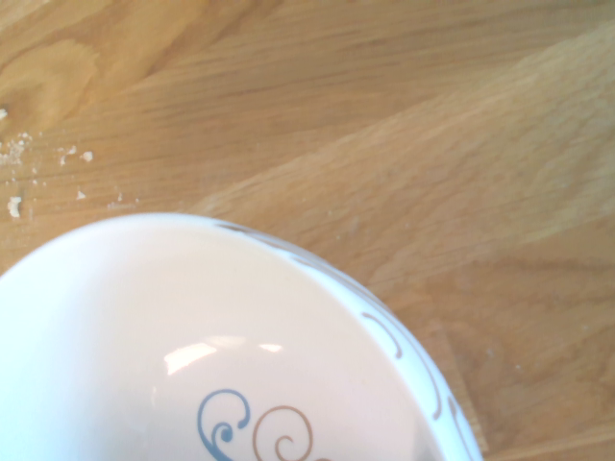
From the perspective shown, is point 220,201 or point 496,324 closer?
point 496,324

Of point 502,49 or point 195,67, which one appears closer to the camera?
point 502,49

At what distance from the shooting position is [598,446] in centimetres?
15.3

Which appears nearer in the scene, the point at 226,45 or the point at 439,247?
the point at 439,247

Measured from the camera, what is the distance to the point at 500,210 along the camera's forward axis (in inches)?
6.63

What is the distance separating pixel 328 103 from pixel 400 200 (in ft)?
0.132

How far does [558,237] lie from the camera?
16.3 cm

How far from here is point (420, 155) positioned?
17.8cm

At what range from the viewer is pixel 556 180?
0.165 metres

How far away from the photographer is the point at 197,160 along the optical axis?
20.2 centimetres

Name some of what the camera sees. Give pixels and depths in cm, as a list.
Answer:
- counter (383, 124): 18.3 cm

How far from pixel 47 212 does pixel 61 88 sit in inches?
1.88

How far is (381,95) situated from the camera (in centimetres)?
18.4

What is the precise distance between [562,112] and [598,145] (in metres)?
0.013

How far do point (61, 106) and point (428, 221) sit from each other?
5.73 inches

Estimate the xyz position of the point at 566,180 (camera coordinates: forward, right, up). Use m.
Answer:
(0.164, 0.072, 0.013)

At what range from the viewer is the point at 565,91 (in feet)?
0.548

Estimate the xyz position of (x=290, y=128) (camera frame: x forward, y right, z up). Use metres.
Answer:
(0.192, -0.006, 0.032)
